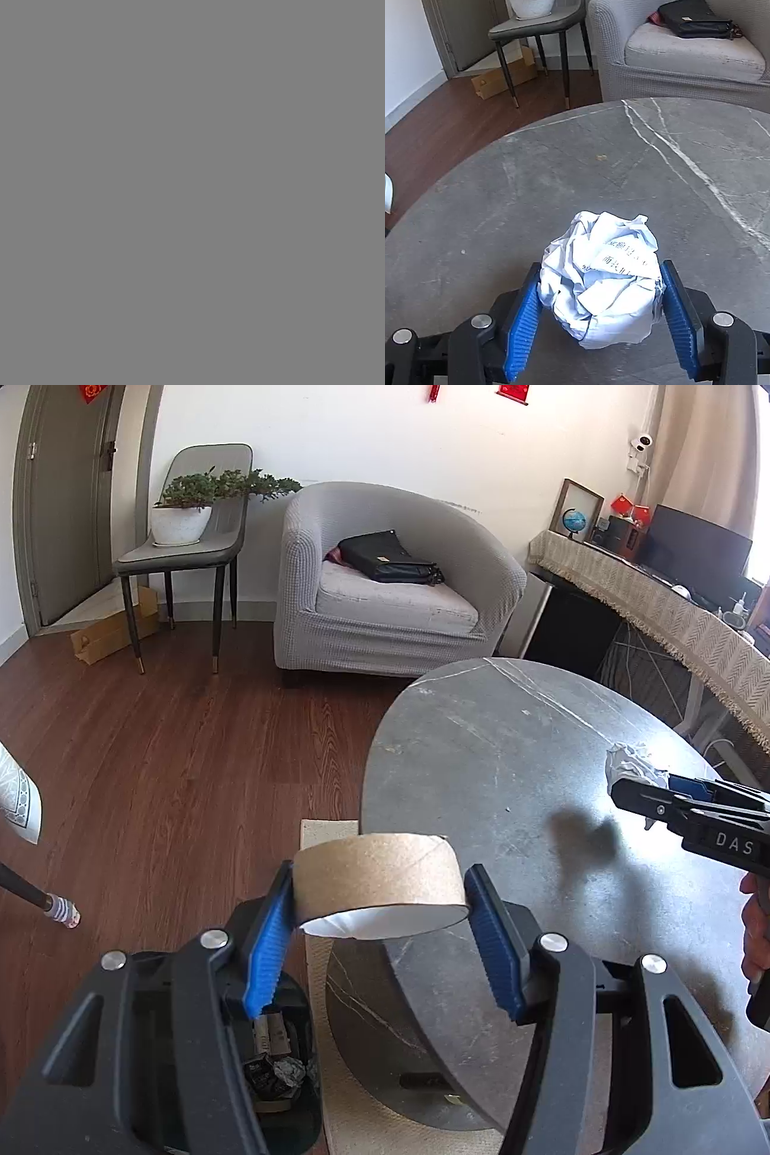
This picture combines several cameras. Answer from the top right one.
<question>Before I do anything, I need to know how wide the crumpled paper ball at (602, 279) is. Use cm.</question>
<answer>4.9 centimetres</answer>
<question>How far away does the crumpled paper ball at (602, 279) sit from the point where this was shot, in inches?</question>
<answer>3.9 inches</answer>
